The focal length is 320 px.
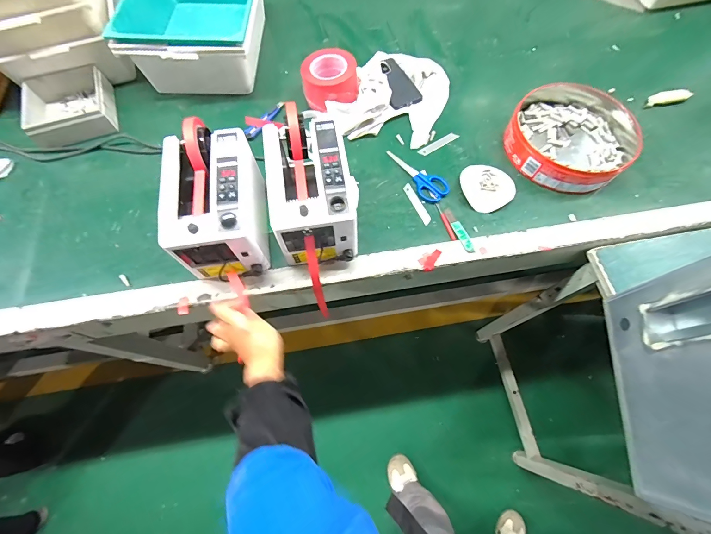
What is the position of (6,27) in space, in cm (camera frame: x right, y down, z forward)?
(-67.8, -46.5, 62.0)

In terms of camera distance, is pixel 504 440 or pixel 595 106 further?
pixel 504 440

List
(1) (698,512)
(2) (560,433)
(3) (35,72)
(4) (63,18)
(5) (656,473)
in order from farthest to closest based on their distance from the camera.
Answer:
(2) (560,433), (3) (35,72), (4) (63,18), (5) (656,473), (1) (698,512)

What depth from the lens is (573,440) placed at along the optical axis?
1.11 m

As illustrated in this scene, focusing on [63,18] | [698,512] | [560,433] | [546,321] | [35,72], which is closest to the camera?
[698,512]

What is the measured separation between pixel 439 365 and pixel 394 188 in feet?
2.66

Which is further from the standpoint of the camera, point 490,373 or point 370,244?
point 490,373

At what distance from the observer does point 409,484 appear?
1.05m

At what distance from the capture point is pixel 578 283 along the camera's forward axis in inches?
27.31

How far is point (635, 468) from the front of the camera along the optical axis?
0.48 m

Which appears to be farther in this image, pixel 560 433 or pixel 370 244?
pixel 560 433

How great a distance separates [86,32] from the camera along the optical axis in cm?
68.3

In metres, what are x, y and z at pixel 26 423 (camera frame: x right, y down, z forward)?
(-1.128, 0.534, 1.088)

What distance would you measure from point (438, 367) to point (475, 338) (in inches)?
7.32

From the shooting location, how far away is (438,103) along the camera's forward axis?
2.454 ft

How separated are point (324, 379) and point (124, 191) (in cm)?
82.9

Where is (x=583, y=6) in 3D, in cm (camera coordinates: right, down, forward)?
(57.7, -65.9, 81.9)

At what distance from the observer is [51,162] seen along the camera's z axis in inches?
27.81

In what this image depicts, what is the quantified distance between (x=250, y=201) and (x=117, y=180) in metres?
0.36

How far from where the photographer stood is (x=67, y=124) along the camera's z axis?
0.67 m

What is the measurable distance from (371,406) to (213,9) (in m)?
1.29

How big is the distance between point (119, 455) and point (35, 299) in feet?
2.82

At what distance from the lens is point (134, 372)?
4.159ft
